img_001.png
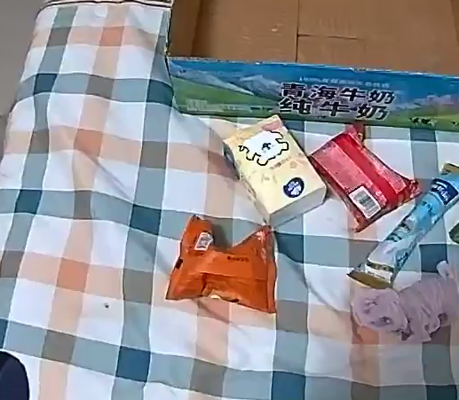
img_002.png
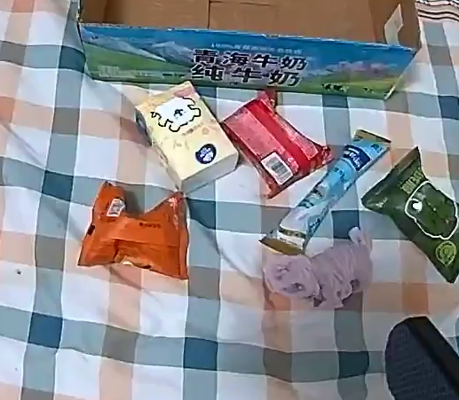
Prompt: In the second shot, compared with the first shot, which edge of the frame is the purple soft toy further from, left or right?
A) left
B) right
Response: B

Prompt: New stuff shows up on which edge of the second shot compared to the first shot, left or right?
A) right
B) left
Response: A

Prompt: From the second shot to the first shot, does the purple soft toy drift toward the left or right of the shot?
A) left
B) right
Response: B

